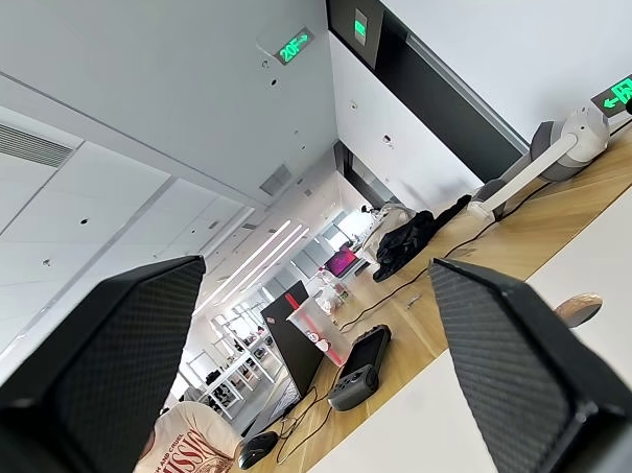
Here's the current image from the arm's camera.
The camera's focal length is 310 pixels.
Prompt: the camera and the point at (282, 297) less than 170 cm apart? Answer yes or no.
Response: Yes

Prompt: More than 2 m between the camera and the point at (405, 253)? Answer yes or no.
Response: No

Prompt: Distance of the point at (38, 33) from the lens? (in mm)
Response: It's about 1331 mm away.

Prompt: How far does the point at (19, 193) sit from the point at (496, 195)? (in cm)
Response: approx 246.7 cm

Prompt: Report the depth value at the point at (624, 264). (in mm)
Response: I'd say 302 mm.

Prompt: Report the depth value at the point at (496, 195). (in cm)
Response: Maybe 66.0 cm.

